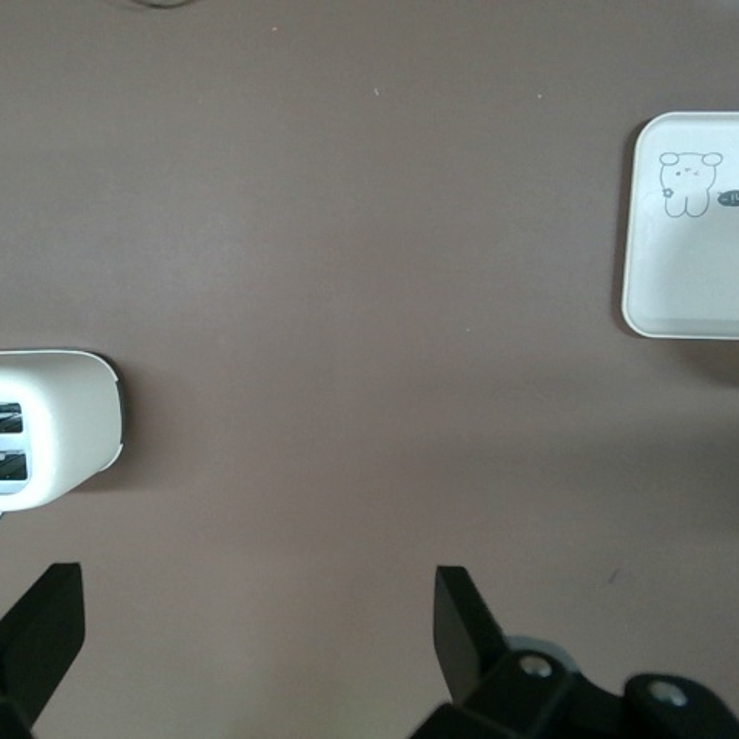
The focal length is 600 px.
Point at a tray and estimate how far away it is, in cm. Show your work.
Position in the image: (708, 233)
Edges: (702, 113), (702, 339)
Size in the image = 339 − 113 = 226 px
Real size ≈ 22.3 cm
Distance from the camera = focal length × real size ÷ size in the image = 600 × 22.3 ÷ 226 = 59.2 cm
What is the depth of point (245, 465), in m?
0.661
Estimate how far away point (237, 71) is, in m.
0.611
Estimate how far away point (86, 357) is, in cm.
64.1
